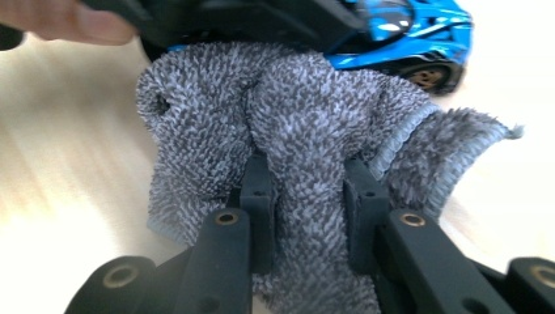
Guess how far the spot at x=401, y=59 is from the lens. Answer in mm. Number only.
118
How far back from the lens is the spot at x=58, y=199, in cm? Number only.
12.7
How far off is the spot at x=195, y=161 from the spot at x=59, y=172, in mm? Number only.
96
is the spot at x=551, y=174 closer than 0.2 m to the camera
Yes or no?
yes
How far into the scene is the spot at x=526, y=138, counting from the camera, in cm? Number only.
13.0
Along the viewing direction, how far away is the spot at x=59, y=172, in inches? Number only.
5.2
